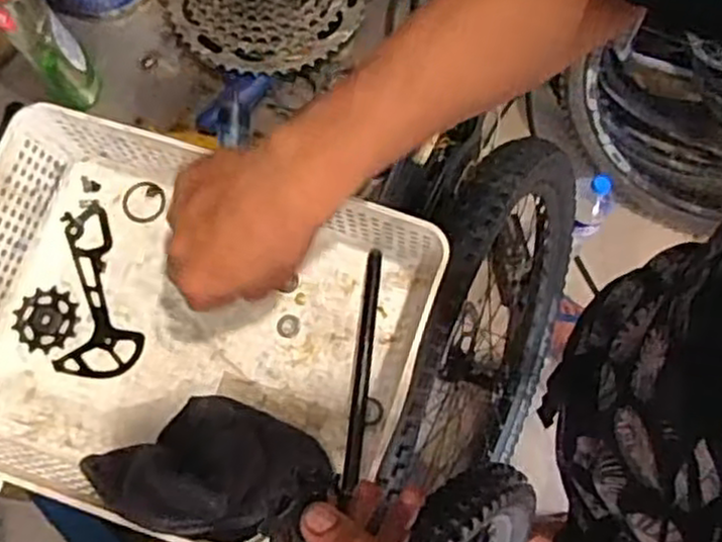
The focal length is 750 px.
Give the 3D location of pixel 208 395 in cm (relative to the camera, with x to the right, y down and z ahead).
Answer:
(-11.3, 9.3, 57.0)

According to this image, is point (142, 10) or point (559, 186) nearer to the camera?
point (142, 10)

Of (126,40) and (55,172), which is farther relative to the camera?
(126,40)

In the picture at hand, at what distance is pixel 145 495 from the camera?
479 millimetres

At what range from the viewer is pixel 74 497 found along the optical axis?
0.493 m

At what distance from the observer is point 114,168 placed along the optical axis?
0.628 m

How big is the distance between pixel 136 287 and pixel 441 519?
427 mm

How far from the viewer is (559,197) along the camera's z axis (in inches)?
43.47

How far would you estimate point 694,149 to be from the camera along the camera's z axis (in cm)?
147.7

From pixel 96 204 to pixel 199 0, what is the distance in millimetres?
204

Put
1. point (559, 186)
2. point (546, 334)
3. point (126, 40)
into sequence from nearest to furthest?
point (126, 40) → point (559, 186) → point (546, 334)

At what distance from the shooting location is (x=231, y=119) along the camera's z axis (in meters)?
0.488

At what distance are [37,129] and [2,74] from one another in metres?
0.185

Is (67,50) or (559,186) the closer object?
(67,50)

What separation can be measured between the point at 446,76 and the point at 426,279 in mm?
205

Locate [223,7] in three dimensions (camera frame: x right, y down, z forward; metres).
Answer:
(-0.118, -0.229, 0.661)

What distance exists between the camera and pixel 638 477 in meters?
0.424

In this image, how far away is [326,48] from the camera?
65.6 cm

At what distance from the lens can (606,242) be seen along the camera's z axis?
1566 mm

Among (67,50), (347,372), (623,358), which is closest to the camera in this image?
(623,358)

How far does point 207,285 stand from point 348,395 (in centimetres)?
16.1

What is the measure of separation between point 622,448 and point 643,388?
4.9cm

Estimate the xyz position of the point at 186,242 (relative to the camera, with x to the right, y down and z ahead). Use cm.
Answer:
(-10.4, -1.7, 45.7)
